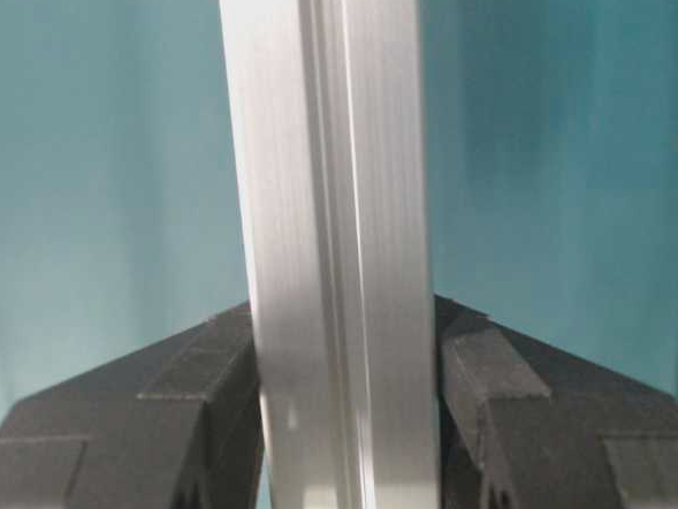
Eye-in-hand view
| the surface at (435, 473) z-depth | 11.8 cm |
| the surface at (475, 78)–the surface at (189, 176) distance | 12.7 cm |
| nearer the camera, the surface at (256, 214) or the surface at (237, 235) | the surface at (256, 214) |
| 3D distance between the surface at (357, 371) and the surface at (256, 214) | 2.9 cm |
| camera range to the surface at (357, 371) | 11.6 cm |
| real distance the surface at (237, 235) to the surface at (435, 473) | 22.5 cm |
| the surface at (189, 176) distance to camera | 32.2 cm |
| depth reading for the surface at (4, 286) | 33.6 cm |
